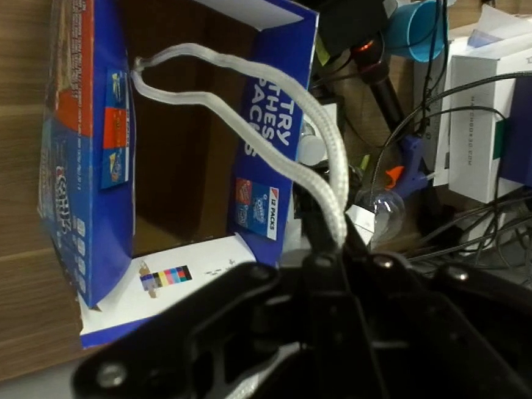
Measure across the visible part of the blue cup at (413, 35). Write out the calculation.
Actual size ≈ 7.0 cm
Edge pixels: (411, 59), (418, 2)
Size in pixels = √((418 - 411)² + (59 - 2)²) = 57 px
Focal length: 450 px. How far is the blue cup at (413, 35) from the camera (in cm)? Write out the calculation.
Distance from the camera = focal length · actual size / size in pixels = 450 · 7.0 / 57 = 55.3 cm
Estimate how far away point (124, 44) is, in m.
0.32
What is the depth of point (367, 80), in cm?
59.1
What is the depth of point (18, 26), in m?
0.44
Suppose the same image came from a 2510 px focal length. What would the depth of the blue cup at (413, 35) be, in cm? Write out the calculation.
Distance from the camera = focal length · actual size / size in pixels = 2510 · 7.0 / 57 = 308.2 cm
